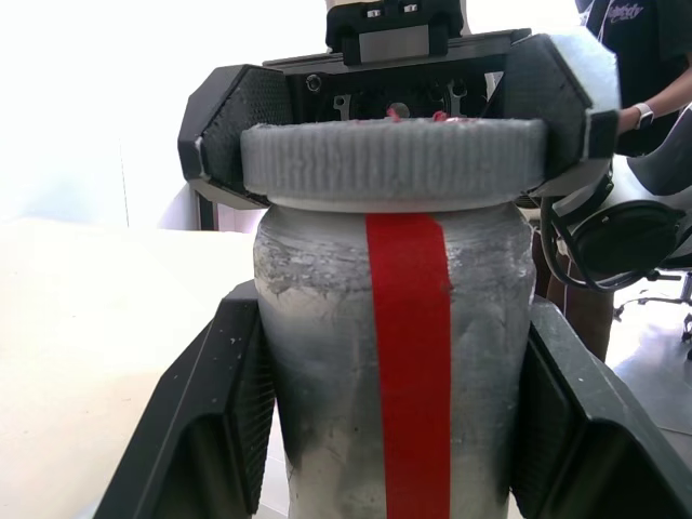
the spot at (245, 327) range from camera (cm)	7.0
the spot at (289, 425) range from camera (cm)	7.3
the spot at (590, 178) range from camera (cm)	6.2
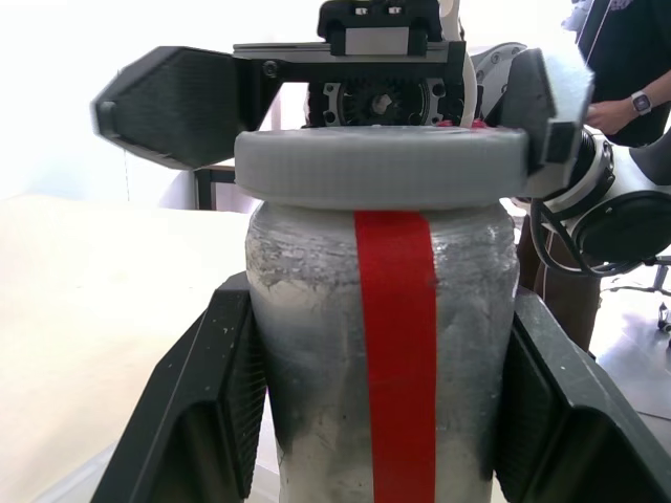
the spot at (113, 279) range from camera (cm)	41.4
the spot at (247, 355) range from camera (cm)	7.0
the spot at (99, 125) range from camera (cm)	7.2
